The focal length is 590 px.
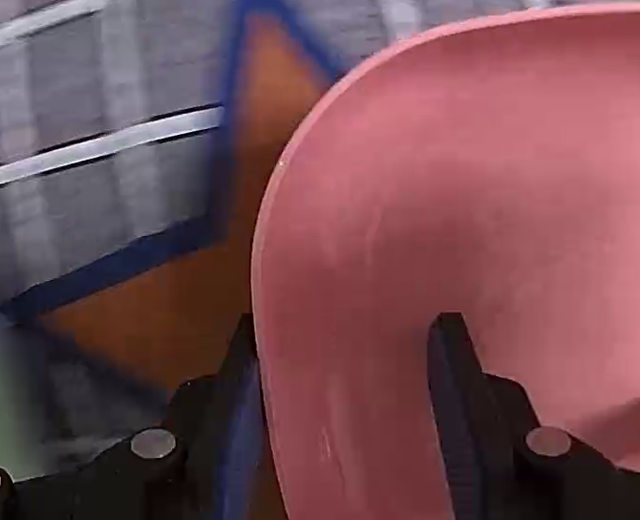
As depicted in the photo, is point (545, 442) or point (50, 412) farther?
point (50, 412)

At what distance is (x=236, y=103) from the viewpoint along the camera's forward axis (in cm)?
13.6

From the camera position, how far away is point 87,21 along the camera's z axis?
0.451 ft

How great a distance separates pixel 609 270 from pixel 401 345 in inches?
2.16

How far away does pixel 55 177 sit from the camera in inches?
5.74

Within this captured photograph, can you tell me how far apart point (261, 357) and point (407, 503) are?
0.192 feet

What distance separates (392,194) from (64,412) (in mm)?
113

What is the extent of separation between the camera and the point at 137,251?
0.146 m

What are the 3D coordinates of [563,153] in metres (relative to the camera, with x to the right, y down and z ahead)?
(0.057, -0.024, 0.128)

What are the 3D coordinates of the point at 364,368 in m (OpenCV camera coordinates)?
(0.010, 0.026, 0.139)

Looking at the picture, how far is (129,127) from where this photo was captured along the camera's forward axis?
141 mm

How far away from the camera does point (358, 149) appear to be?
124 millimetres

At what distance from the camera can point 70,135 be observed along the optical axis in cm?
14.3

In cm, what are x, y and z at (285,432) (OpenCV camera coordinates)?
(-0.7, 3.6, 11.8)

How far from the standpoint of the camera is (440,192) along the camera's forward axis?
132 millimetres

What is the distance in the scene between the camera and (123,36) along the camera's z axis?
137 millimetres

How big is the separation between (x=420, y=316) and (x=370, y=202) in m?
0.030

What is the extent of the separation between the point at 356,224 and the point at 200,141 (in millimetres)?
43

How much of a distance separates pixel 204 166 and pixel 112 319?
0.049 meters

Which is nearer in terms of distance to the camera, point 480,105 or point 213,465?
point 213,465

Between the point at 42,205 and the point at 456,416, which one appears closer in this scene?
the point at 456,416
